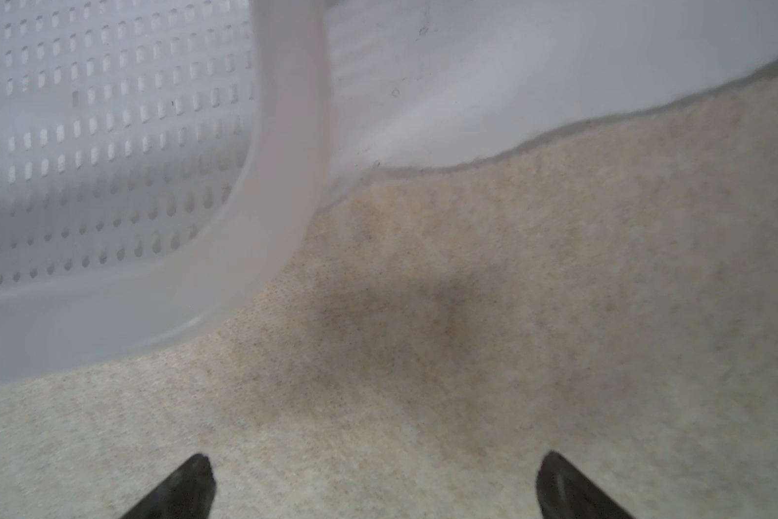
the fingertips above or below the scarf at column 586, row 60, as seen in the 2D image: Below
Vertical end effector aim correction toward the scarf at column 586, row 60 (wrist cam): Up
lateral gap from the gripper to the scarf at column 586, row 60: Right by 10.4 centimetres
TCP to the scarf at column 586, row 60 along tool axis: 12.6 centimetres
